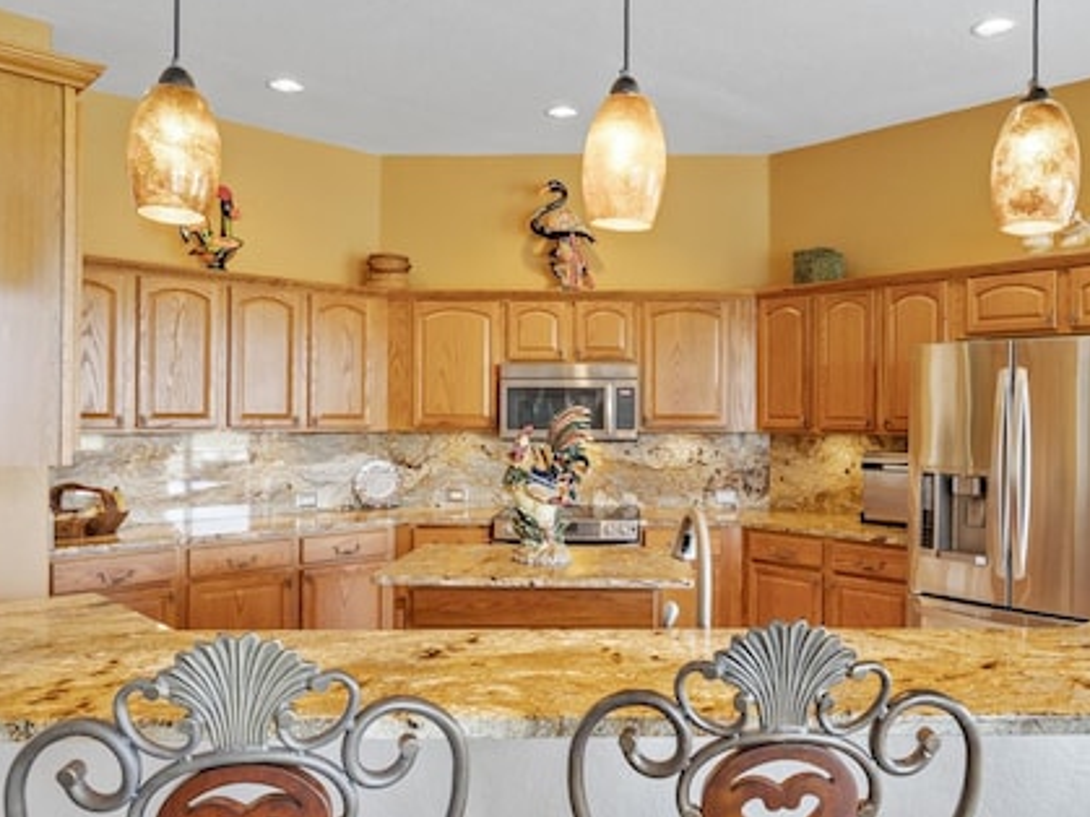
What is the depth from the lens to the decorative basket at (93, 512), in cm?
384.6
